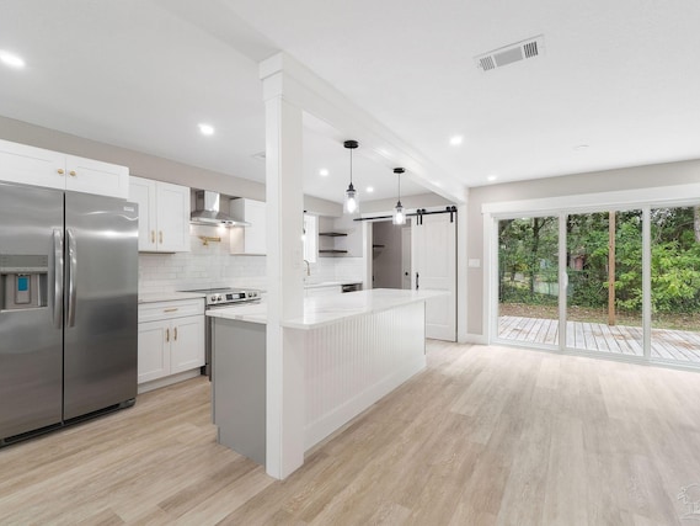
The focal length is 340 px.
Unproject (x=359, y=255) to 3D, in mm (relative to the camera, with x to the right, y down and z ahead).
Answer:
(202, -149, 6803)

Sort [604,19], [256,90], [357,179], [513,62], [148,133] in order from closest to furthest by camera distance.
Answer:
1. [604,19]
2. [513,62]
3. [256,90]
4. [148,133]
5. [357,179]

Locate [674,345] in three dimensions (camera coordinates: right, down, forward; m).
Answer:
(4.20, 1.06, 4.35)

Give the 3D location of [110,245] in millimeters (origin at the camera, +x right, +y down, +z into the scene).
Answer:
(-2066, -149, 2950)

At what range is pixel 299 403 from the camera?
218cm

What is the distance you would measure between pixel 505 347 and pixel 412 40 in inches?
182

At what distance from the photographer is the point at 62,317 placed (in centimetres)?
266

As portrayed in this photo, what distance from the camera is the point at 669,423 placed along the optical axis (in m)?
2.75

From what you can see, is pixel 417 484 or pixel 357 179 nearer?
pixel 417 484

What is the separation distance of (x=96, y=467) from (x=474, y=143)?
4.14 meters

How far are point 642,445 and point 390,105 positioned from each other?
3142 millimetres

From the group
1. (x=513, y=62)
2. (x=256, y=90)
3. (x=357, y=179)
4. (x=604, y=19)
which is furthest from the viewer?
(x=357, y=179)

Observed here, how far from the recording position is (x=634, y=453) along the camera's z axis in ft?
7.58

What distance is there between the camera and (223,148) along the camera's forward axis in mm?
3719

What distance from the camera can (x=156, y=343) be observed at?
351 cm

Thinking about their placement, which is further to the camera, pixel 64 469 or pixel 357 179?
pixel 357 179

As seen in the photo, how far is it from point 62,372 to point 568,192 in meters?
6.01

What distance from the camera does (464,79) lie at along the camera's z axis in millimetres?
2346

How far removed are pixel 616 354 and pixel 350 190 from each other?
4306mm

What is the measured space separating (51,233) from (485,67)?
3357 mm

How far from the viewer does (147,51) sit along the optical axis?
205 centimetres

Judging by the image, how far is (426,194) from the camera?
6.01 metres
